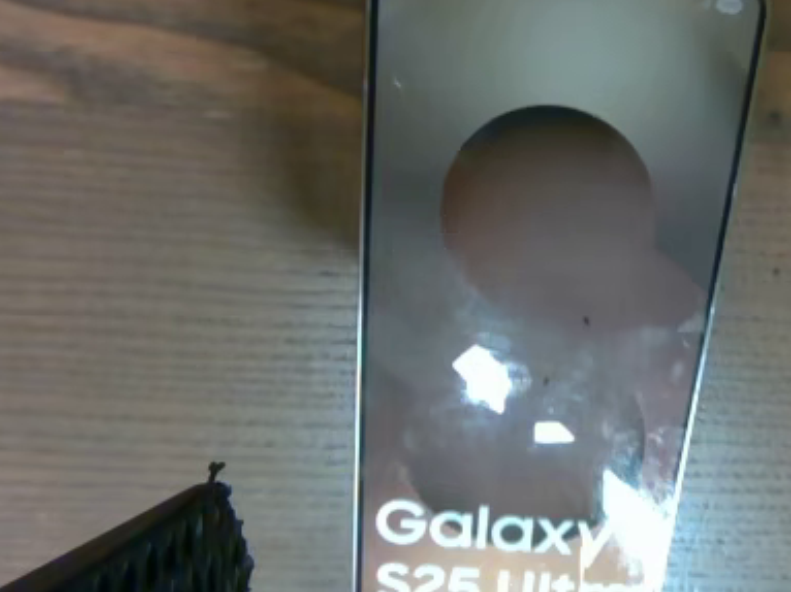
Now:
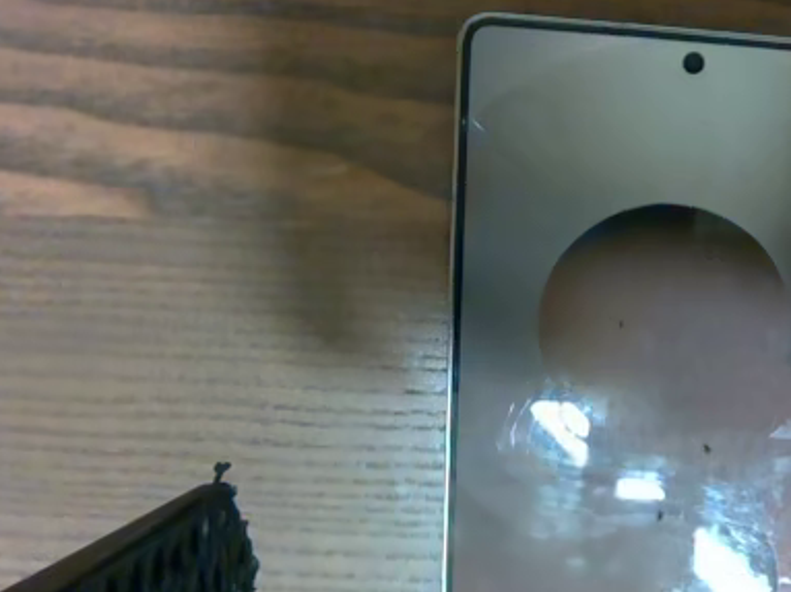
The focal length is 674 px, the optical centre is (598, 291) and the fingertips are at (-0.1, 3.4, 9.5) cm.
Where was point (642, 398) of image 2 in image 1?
[534, 279]
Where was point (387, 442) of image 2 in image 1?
[304, 319]
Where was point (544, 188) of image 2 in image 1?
[445, 89]
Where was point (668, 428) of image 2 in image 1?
[555, 305]
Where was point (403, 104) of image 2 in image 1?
[319, 7]
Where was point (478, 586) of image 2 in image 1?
[386, 443]
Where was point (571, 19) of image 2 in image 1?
out of view
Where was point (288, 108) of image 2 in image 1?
[209, 4]
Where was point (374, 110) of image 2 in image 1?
[292, 11]
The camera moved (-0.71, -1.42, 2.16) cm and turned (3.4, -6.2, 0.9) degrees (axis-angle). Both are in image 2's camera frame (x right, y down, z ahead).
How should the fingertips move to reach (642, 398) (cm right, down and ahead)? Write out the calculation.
Match in image 1: (534, 279)
Lens distortion: small
Corrected for the turn = (534, 279) rotated by (-3.4, 6.2, -0.9) degrees = (607, 319)
Shift in y = 319 − 398 = -79 px
Pixels from centre = 319 − 291 = 28 px
Depth = (focal length × move down − pixels from centre × move ahead) / shift = (674 × (-1.42) − 28 × 2.16) / (-79) = (-957.08 − 60.48) / (-79) = -1017.56 / (-79) = 12.9 cm
Right of the camera = (x − centre x) × depth / focal length = (642 − 598) × 12.9 / 674 = 0.8 cm
Down from the camera = (y − centre y) × depth / focal length = (398 − 291) × 12.9 / 674 = 2.0 cm
Offset = (right, down, depth) − fingertips = (0.8, 2.0, 12.9) − (-0.1, 3.4, 9.5) = (0.9, -1.4, 3.4) cm
Would the fingertips close on that exact spot? no
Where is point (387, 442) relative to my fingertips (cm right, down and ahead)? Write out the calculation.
Match in image 1: (304, 319)
Lens distortion: small
Corrected for the turn = (304, 319) rotated by (-3.4, 6.2, -0.9) degrees = (387, 361)
Shift in y = 361 − 442 = -81 px
Pixels from centre = 361 − 291 = 70 px
Depth = (focal length × move down − pixels from centre × move ahead) / shift = (674 × (-1.42) − 70 × 2.16) / (-81) = (-957.08 − 151.2) / (-81) = -1108.28 / (-81) = 13.7 cm
Right of the camera = (x − centre x) × depth / focal length = (387 − 598) × 13.7 / 674 = -4.3 cm
Down from the camera = (y − centre y) × depth / focal length = (442 − 291) × 13.7 / 674 = 3.1 cm
Offset = (right, down, depth) − fingertips = (-4.3, 3.1, 13.7) − (-0.1, 3.4, 9.5) = (-4.2, -0.3, 4.2) cm
Would the fingertips close on that exact spot? no
